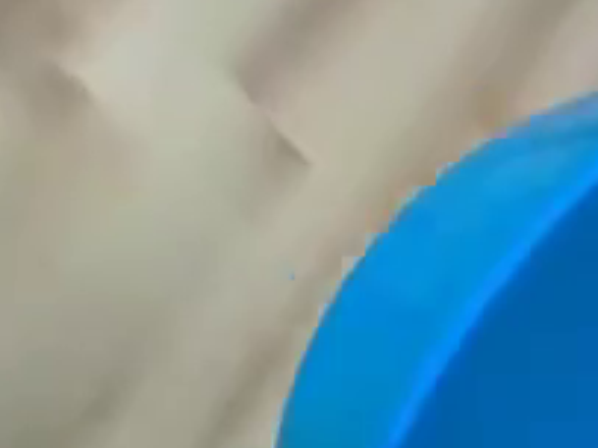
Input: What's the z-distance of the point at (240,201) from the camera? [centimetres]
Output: About 35.4 centimetres.
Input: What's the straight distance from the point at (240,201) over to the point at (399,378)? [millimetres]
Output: About 274 millimetres.
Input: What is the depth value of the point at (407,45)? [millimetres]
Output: About 408 millimetres.
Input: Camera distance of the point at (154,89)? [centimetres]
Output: About 34.3 centimetres.
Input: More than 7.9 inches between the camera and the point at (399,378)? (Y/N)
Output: N.
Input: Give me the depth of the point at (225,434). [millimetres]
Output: About 334 millimetres.
